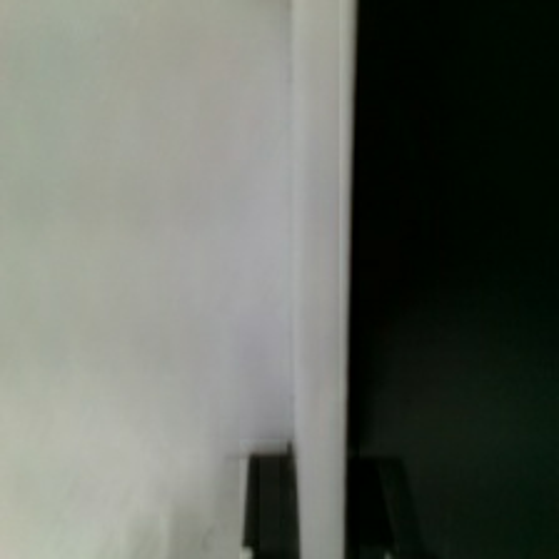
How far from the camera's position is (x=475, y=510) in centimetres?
9.7

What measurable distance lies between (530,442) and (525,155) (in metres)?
0.039

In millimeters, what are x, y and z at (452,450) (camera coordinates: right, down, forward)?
(40, 23, 94)

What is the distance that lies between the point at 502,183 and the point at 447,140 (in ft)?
0.042

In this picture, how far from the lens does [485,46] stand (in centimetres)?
7.7

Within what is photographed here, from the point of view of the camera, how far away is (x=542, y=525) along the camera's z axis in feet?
0.321

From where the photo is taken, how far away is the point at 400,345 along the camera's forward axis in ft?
0.292

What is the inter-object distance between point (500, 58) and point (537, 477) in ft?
0.189

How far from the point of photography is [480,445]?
9.4 centimetres

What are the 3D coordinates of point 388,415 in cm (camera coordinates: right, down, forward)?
(2.5, 1.9, 9.4)

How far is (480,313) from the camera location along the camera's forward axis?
0.286 ft

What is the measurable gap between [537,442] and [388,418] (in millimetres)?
35

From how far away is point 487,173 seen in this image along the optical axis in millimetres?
81

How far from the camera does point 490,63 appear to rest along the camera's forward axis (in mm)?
78

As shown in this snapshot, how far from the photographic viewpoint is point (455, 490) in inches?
3.78

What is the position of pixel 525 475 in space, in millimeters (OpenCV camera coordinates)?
(58, 27, 95)
